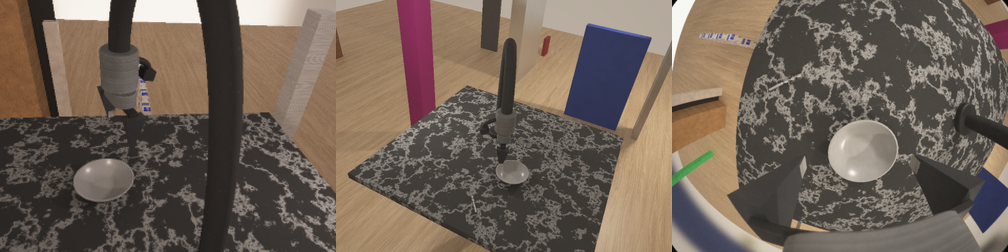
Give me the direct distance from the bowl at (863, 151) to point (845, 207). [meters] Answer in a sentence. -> The distance of the bowl at (863, 151) from point (845, 207) is about 0.203 meters.
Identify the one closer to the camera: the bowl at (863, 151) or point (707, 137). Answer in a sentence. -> Between point (707, 137) and the bowl at (863, 151), the nearer to the camera turns out to be the bowl at (863, 151).
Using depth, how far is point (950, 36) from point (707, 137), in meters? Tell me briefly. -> Point (950, 36) and point (707, 137) are 2.611 meters apart.
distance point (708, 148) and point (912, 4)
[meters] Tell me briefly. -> The estimated distance from point (912, 4) to point (708, 148) is 2.692 meters.
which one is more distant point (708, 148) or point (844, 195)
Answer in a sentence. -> Of point (708, 148) and point (844, 195), the camera is farther from point (708, 148).
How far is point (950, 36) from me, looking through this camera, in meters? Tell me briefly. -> Point (950, 36) sits 0.175 meters from the camera.
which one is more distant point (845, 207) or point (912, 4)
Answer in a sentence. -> When point (845, 207) and point (912, 4) are compared by camera distance, the farther is point (845, 207).
